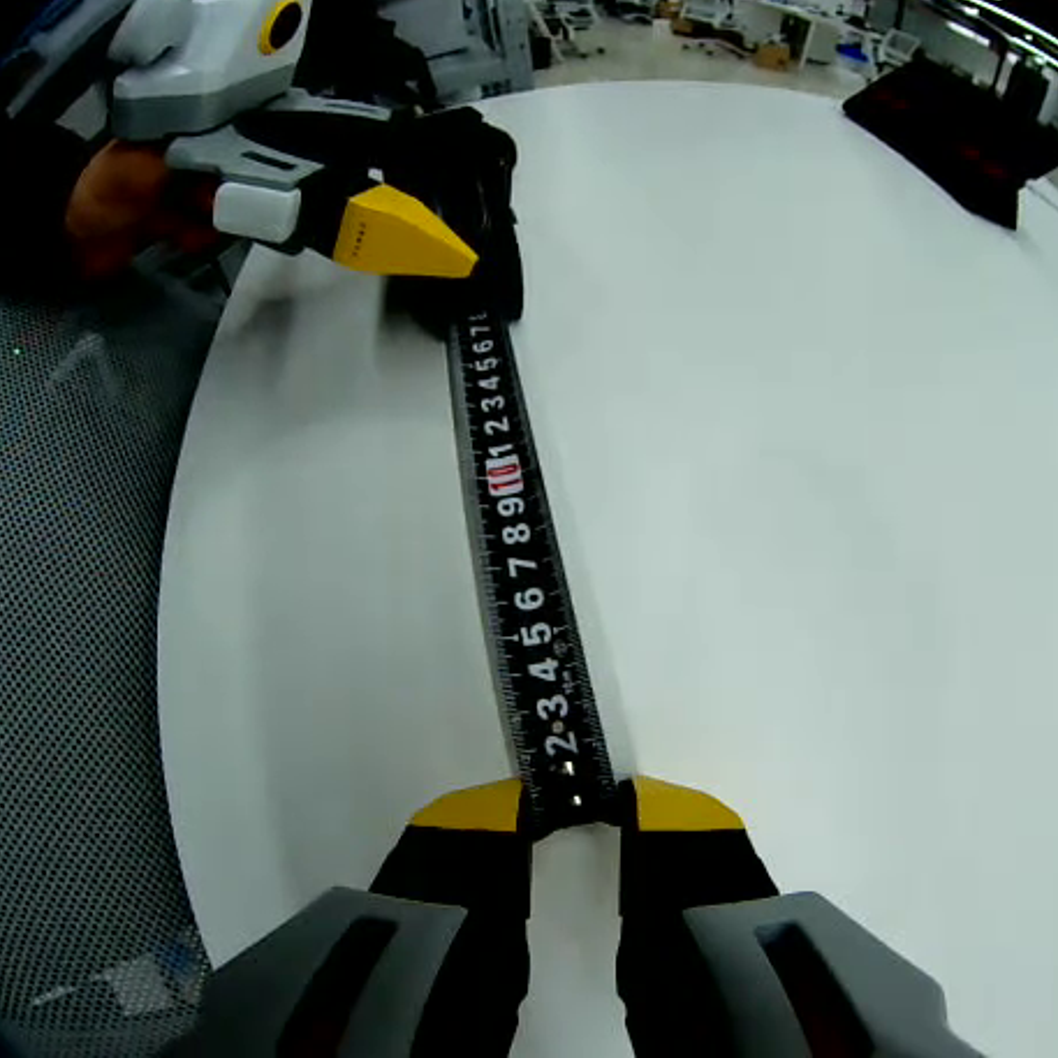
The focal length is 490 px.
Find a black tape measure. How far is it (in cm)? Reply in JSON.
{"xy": [538, 658], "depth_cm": 11.4}
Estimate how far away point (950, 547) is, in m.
0.139
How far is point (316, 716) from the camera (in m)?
0.136
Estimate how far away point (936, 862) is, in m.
0.101
